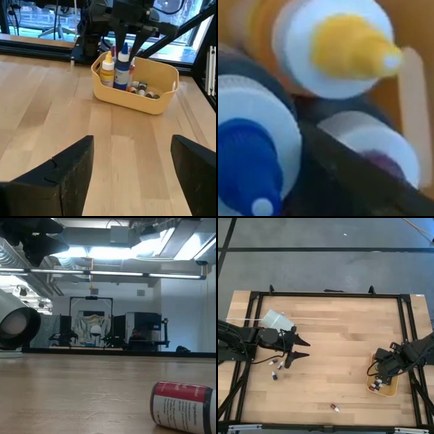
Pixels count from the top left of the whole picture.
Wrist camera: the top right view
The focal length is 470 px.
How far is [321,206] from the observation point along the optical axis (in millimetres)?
89

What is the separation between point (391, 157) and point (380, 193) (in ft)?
0.253

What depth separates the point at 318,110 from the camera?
5.80 inches

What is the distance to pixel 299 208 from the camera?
100mm

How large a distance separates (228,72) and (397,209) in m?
0.046

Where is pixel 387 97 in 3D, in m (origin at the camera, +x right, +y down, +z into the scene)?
(0.022, -0.005, 0.196)

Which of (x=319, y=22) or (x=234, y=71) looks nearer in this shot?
(x=234, y=71)

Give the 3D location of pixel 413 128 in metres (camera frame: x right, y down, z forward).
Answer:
(0.035, 0.008, 0.221)

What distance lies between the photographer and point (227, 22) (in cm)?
18.8

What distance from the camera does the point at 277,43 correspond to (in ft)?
0.435

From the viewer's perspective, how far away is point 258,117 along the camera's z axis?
0.090 m

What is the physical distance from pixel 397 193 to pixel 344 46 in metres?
0.055

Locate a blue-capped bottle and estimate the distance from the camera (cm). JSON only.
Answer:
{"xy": [222, 146], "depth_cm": 8.4}

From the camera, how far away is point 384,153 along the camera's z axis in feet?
0.485

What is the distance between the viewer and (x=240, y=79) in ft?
0.306

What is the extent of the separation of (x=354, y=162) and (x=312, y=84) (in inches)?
1.93
